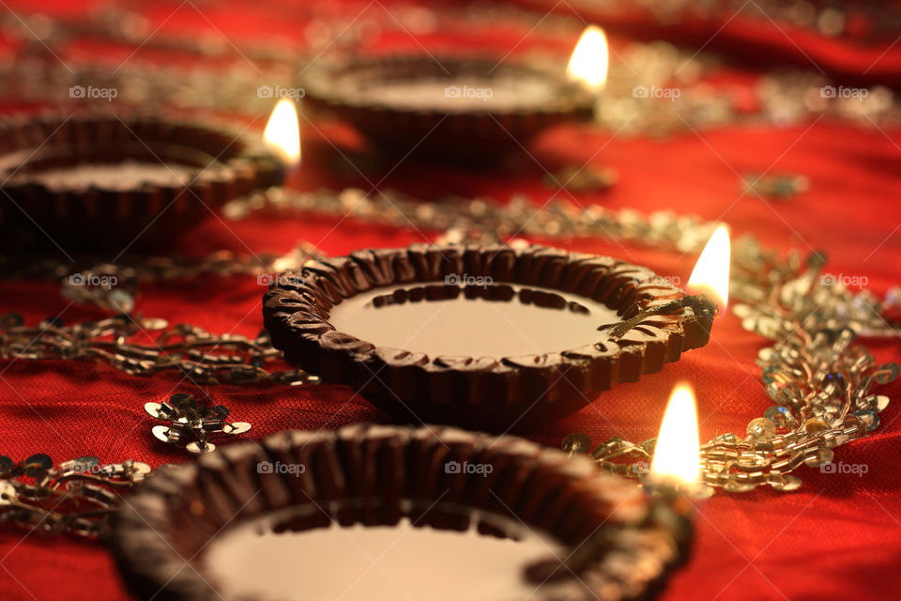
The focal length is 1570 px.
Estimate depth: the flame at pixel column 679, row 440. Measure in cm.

About 23 centimetres from the camera.

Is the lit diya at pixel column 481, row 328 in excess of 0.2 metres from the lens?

yes

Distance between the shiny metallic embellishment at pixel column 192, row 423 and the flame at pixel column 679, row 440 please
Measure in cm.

Around 8 centimetres, point to point.

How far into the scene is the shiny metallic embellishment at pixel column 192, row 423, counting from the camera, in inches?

It's roughly 10 inches from the lens.

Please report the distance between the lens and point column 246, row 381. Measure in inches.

About 11 inches.

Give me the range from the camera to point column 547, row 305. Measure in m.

Depth: 0.27 metres.

